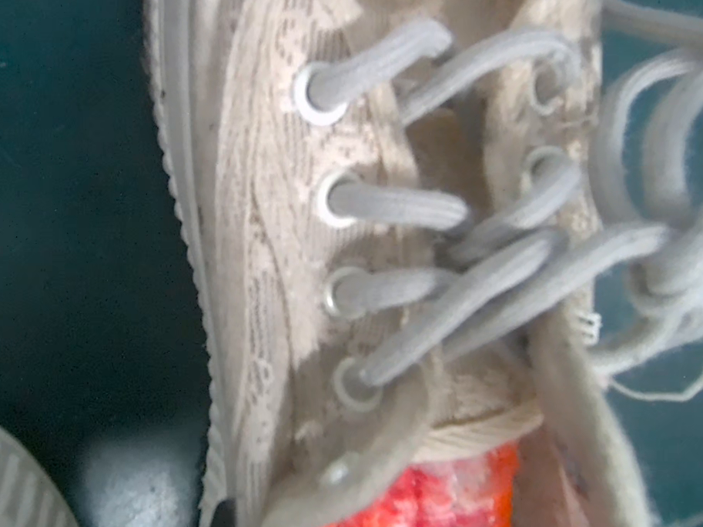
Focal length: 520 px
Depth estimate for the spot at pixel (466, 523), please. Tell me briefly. Measured from the camera, the spot at pixel (466, 523) is 102 millimeters away.
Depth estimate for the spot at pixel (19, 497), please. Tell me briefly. Measured from the camera, the spot at pixel (19, 497) is 94 millimeters away.
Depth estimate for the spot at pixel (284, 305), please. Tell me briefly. Measured from the camera, the spot at pixel (284, 305) is 81 millimeters away.
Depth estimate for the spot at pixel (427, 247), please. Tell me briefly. Measured from the camera, the spot at pixel (427, 247) is 90 millimeters away.
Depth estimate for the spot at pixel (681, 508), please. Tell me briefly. Measured from the camera, the spot at pixel (681, 508) is 203 millimeters away.
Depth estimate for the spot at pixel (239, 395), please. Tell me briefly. Measured from the camera, the spot at pixel (239, 395) is 81 millimeters away.
